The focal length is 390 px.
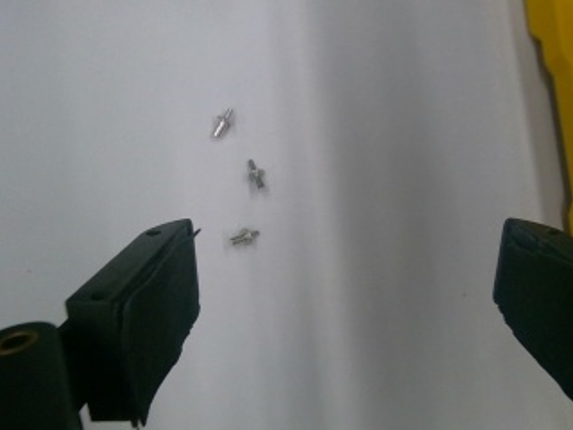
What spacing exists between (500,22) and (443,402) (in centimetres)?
23.3

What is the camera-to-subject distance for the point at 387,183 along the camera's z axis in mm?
219

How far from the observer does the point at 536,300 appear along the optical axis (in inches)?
3.04

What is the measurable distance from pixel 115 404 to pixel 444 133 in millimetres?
216

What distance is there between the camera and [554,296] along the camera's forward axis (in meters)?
0.072

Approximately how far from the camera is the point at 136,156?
0.679 ft

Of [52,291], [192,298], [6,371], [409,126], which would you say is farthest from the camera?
[409,126]

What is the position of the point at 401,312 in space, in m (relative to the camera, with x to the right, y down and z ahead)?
(0.065, 0.054, 0.213)

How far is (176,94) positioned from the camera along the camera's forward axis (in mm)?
212

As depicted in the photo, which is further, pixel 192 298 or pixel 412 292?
pixel 412 292

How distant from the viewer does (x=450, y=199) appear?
0.222 m

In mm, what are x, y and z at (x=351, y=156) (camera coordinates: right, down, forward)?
(37, -33, 219)

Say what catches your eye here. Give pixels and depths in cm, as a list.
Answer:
- screws (246, 237): 20.9 cm

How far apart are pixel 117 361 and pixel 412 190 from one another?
0.619ft

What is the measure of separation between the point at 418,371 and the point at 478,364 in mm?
37

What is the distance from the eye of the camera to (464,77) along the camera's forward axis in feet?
0.756

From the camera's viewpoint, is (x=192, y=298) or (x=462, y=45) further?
(x=462, y=45)

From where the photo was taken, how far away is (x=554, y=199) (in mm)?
228
